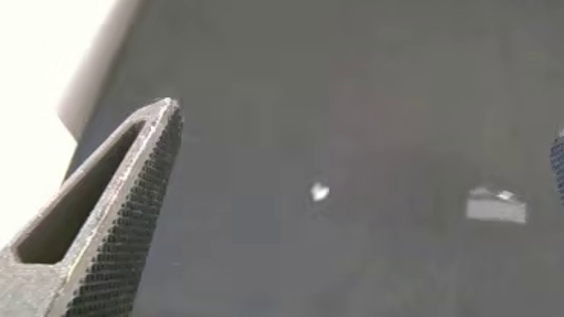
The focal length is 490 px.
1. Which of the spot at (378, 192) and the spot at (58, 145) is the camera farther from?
the spot at (58, 145)
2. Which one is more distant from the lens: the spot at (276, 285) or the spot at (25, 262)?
the spot at (276, 285)
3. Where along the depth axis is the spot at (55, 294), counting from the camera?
8 centimeters
